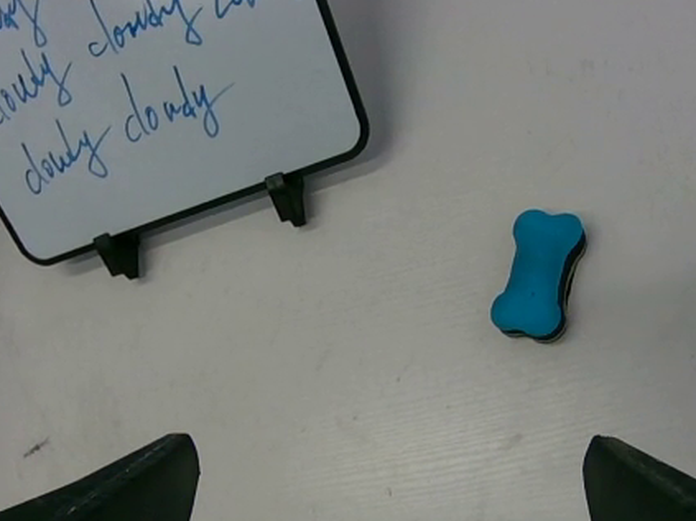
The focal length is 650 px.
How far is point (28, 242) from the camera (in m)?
0.497
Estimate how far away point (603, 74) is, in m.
0.385
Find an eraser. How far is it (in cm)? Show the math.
Pixel: (537, 275)
Edge pixels: (523, 336), (555, 213)
Span in the image = √((555 - 523)² + (336 - 213)²) = 127 px
Physical span ≈ 7.1 cm
Distance = focal length × physical span / span in the image = 650 × 7.1 / 127 = 36.3 cm
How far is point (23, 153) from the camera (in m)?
0.465
